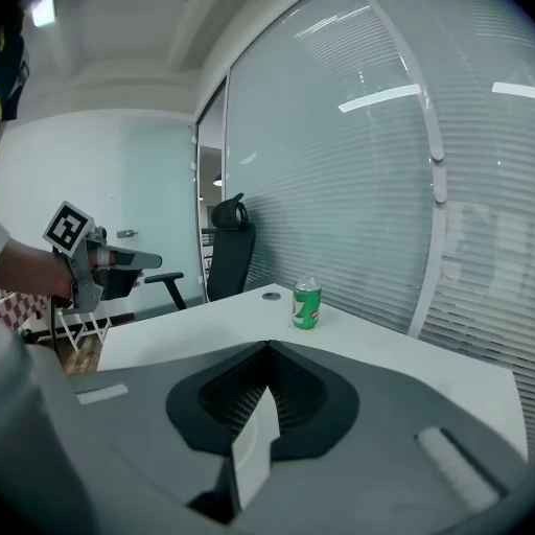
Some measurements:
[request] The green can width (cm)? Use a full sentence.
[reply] Measured across, the green can comes to 6.3 centimeters.
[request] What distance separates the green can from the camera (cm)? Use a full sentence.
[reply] In camera coordinates, the green can has a depth of 33.3 centimeters.
